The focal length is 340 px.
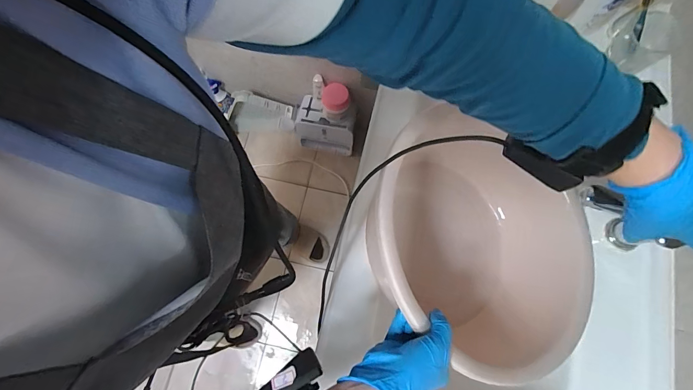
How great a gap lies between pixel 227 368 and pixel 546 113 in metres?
1.350

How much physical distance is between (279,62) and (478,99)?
0.970 meters

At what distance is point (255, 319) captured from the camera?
1.280 meters

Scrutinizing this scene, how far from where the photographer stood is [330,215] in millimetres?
1376

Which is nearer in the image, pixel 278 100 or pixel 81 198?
pixel 81 198

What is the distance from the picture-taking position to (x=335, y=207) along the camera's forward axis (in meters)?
1.386

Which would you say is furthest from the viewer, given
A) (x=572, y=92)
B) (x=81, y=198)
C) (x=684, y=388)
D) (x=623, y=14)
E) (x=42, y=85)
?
(x=623, y=14)

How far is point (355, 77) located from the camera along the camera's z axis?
3.648 ft

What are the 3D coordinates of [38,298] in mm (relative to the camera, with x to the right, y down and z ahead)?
(-152, 51, 172)

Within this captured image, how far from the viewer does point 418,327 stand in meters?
0.378

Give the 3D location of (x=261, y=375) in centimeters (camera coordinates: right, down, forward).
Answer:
(-30.4, 64.6, 125.2)

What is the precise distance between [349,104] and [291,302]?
29.60 inches

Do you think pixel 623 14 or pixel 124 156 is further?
pixel 623 14

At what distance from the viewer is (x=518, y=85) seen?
0.215 meters

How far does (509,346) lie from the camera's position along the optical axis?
566mm

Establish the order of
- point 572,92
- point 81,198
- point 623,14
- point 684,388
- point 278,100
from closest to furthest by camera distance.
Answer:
point 81,198
point 572,92
point 684,388
point 623,14
point 278,100

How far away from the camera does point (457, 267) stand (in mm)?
605

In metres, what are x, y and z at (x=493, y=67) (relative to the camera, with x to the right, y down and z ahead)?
(0.089, -0.077, 0.206)

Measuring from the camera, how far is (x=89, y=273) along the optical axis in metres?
0.207

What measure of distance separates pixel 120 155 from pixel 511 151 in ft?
0.986

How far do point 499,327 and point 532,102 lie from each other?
47.5 centimetres

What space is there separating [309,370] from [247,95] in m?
1.139

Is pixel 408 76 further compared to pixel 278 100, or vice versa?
pixel 278 100
